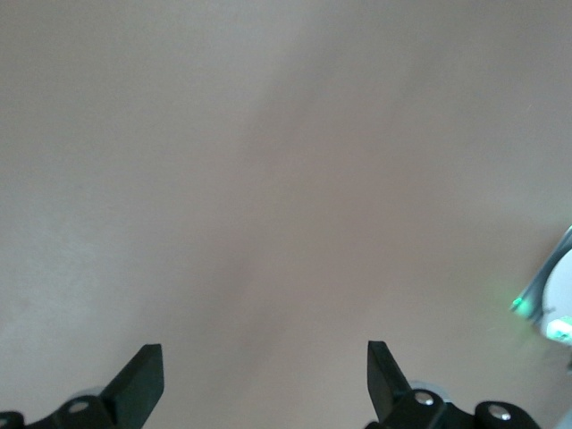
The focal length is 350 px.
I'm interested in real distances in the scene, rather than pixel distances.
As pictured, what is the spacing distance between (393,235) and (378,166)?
86mm

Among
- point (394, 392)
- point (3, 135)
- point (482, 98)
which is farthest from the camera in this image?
point (482, 98)

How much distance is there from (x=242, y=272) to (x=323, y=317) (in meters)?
0.116

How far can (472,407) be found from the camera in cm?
51.9

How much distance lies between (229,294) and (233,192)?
11.3cm

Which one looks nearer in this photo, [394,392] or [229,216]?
[394,392]

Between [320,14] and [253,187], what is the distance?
0.584 ft

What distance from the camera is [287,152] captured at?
35.5 centimetres

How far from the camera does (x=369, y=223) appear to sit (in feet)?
1.307

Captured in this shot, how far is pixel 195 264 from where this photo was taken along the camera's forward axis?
1.186 ft

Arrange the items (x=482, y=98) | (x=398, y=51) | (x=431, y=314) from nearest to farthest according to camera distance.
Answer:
(x=398, y=51), (x=482, y=98), (x=431, y=314)

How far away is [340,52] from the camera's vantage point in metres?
0.342

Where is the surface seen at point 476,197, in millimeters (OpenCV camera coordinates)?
(232, -25, 425)

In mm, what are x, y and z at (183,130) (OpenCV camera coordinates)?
(-99, -83, 326)

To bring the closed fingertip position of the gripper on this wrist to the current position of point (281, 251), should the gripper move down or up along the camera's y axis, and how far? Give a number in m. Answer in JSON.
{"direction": "up", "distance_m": 0.026}

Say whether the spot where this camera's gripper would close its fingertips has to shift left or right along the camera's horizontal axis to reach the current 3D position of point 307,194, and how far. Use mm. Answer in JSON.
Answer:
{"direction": "right", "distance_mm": 31}

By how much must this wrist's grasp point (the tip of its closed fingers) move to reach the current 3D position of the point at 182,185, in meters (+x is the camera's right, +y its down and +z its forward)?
(-0.093, -0.094, 0.174)

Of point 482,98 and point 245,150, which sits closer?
point 245,150

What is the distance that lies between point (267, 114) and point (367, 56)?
11.9 centimetres

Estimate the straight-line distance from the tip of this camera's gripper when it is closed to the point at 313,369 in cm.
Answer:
29.8

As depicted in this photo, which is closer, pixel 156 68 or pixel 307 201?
pixel 156 68

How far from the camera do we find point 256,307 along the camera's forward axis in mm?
391

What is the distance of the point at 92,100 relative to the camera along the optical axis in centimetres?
30.2

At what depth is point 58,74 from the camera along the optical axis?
11.48 inches

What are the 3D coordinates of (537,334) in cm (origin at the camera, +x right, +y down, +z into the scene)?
(37.2, 17.4, 51.3)

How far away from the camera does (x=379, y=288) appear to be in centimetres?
42.4

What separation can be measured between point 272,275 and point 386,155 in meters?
0.184
